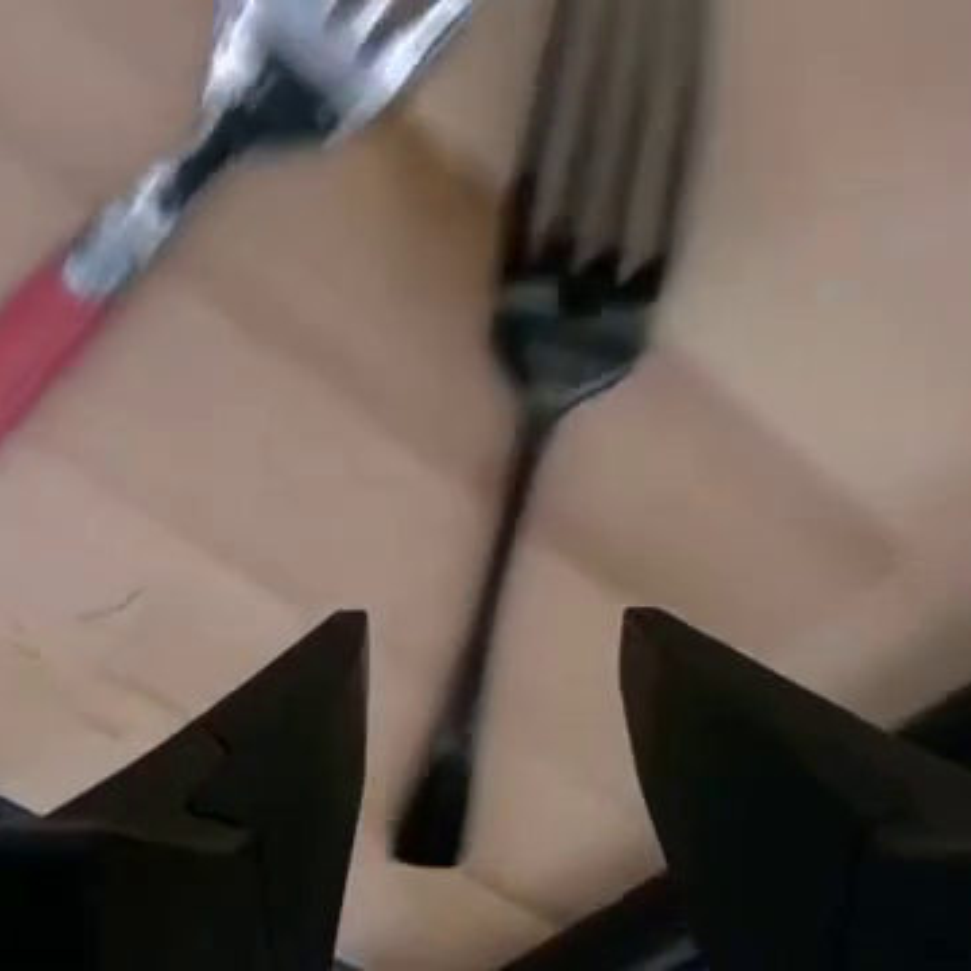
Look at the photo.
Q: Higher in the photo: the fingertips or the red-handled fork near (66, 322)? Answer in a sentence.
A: The red-handled fork near (66, 322) is higher in the photo.
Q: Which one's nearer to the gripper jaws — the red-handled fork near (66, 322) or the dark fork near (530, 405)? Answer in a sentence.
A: Go with the dark fork.
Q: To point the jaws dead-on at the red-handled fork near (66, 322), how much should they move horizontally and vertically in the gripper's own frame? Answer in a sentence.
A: Move the gripper 7.1 cm to the left and 3.1 cm up.
